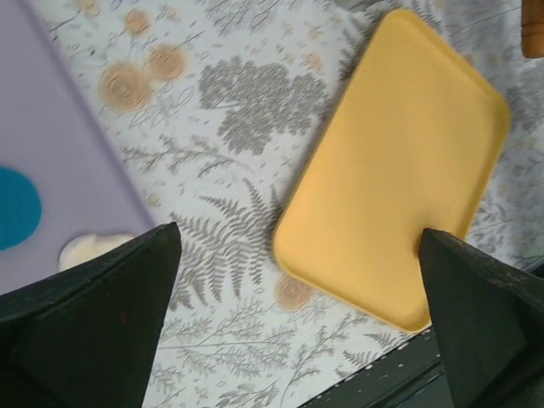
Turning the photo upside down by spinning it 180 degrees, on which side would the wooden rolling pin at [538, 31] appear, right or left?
left
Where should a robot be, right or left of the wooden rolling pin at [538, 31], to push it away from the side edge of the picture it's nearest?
right
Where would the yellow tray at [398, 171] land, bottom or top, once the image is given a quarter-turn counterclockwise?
top
